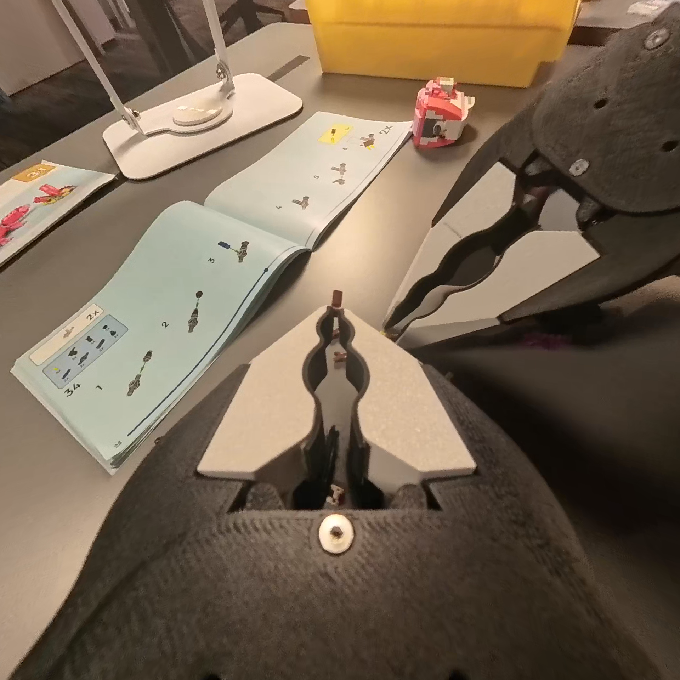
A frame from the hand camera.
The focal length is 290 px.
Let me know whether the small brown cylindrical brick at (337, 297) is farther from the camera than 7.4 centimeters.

yep

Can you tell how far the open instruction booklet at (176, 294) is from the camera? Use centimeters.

Roughly 21.3 centimeters.

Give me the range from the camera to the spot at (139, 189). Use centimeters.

Close to 30.0 centimeters.

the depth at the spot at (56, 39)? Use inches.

It's 99.1 inches away.

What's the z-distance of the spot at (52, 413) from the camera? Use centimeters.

I'd say 18.1 centimeters.

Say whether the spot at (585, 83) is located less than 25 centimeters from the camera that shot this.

yep

